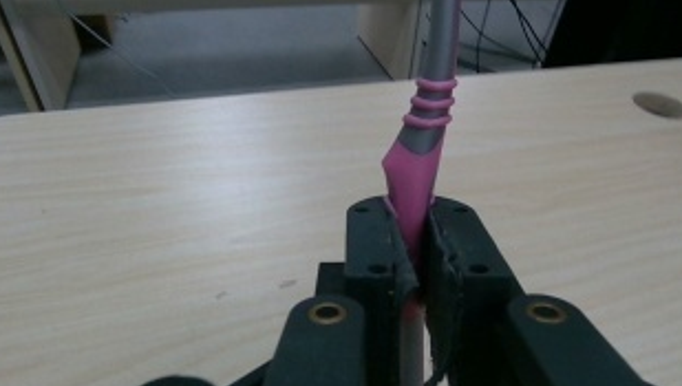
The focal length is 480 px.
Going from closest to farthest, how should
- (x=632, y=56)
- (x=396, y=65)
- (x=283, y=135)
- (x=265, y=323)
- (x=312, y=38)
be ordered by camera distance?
(x=265, y=323) < (x=283, y=135) < (x=632, y=56) < (x=396, y=65) < (x=312, y=38)

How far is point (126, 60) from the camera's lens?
1752mm

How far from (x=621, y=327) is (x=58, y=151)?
1.125 ft

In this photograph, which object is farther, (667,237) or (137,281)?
(667,237)

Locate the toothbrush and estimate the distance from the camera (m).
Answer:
[422,146], 0.087 m

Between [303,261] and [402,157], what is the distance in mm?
172

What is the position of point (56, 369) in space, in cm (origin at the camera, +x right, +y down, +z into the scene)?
(-11.6, 7.2, 20.0)

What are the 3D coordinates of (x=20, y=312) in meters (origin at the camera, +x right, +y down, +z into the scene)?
(-0.143, 0.053, 0.220)

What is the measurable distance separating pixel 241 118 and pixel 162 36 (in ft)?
5.95

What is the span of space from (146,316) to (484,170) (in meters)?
0.22

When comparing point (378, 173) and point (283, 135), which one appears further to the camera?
point (283, 135)

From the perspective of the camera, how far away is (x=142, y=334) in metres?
0.21

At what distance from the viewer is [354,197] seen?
0.29 m

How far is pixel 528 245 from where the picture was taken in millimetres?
268

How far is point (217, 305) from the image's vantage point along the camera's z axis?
228 mm

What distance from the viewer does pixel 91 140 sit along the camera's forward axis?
0.33 m

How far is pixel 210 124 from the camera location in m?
0.35

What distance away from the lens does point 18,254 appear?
0.809ft
